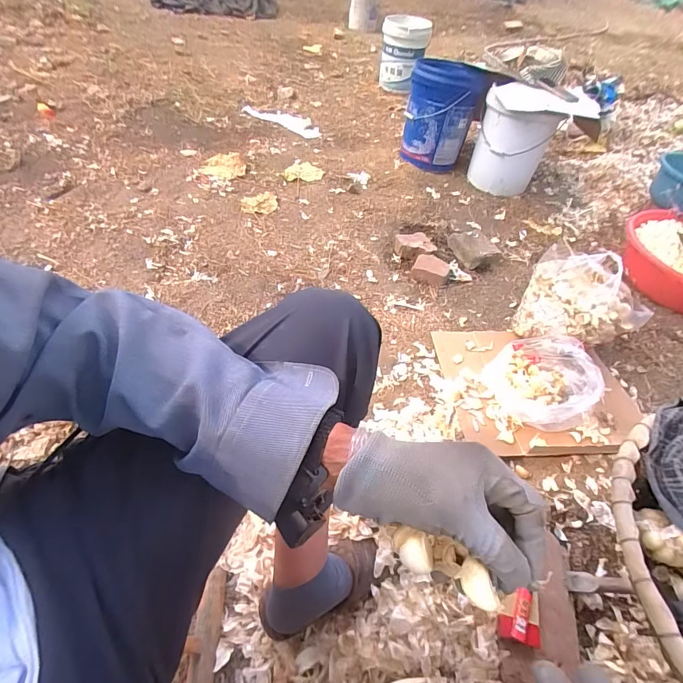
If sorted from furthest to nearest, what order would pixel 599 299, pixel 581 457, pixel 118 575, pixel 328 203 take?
pixel 328 203, pixel 599 299, pixel 581 457, pixel 118 575

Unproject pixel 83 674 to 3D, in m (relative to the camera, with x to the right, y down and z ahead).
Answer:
(-0.181, 0.234, 0.267)

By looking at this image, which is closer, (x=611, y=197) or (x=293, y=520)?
(x=293, y=520)

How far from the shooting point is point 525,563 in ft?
0.83

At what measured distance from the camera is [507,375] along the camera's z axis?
3.211 feet

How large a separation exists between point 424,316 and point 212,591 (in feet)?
2.81

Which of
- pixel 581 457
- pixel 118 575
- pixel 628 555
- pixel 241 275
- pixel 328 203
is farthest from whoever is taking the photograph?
pixel 328 203

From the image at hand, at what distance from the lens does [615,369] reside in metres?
1.10

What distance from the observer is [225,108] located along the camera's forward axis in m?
2.22

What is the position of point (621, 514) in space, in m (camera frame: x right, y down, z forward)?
(0.294, 0.182, 0.399)

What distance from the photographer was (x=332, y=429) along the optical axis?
28.0cm

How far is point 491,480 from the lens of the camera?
0.880 feet

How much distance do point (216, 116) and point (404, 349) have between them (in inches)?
73.82

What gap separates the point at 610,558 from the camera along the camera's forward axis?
0.75 m

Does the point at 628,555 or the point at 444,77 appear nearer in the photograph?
the point at 628,555

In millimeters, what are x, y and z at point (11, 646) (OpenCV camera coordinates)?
(-211, 195, 243)

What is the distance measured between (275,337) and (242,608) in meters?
0.52

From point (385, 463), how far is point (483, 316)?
40.36 inches

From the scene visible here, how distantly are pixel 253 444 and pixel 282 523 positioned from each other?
0.259 ft

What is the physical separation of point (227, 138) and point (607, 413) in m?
2.04

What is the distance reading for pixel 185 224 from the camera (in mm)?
1350

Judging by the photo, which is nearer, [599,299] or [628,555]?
[628,555]

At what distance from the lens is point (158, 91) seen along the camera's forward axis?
2184 mm
